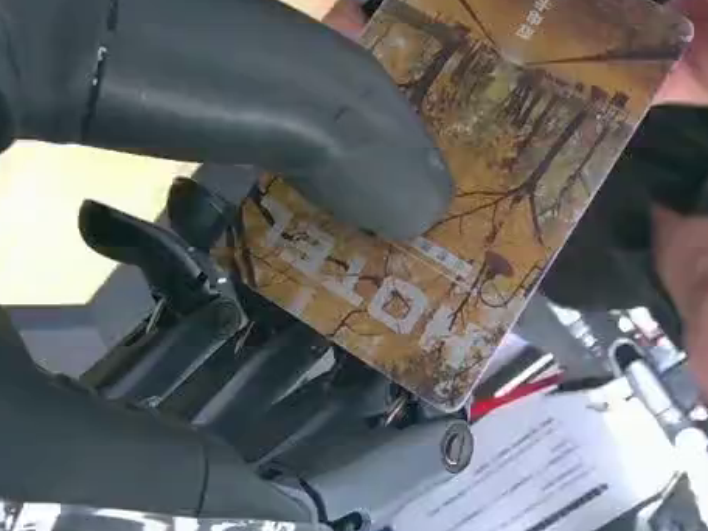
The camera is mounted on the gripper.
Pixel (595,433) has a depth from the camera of 706.9 cm.
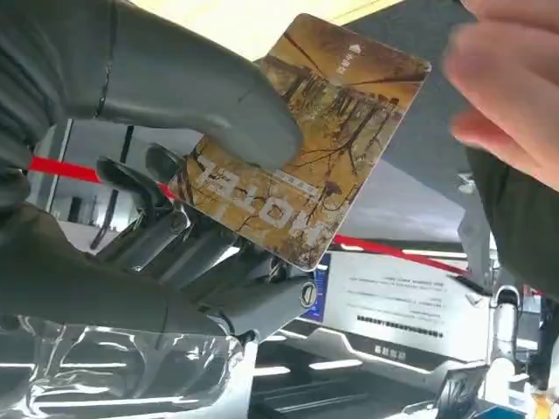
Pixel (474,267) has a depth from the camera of 300.3 cm.
